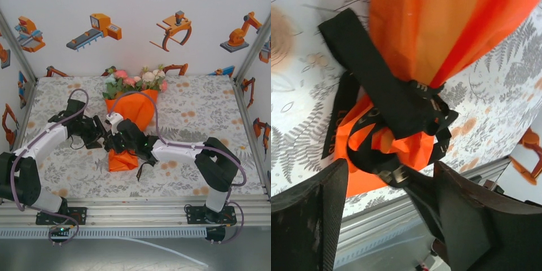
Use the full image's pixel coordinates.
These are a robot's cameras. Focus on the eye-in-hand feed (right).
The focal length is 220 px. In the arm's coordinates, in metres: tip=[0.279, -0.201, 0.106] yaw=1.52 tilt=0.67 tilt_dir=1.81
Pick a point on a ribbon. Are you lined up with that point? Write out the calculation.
Ribbon: at (373, 79)
Spot straight below the gripper: (388, 162)
Gap right in the image ≈ 0.017 m, ignoring height (the point only appears left of the landing spot because of the viewpoint)
Gap up in the image ≈ 0.040 m
Image right, in the arm's axes = (cos(yaw), sin(yaw)) = (cos(1.52), sin(1.52)) = (0.051, 0.999)
Image up, in the arm's axes = (-sin(yaw), cos(yaw)) = (-0.999, 0.051)
Move = gap right × image right + gap up × image up = 0.017 × (0.051, 0.999) + 0.040 × (-0.999, 0.051) = (-0.039, 0.019) m
Target = tip + move = (0.279, -0.201) + (-0.039, 0.019) = (0.240, -0.182) m
Distance to move = √((-0.039)² + 0.019²) = 0.043 m
Lined up (within 0.02 m)? 0.043 ≥ 0.02, so no
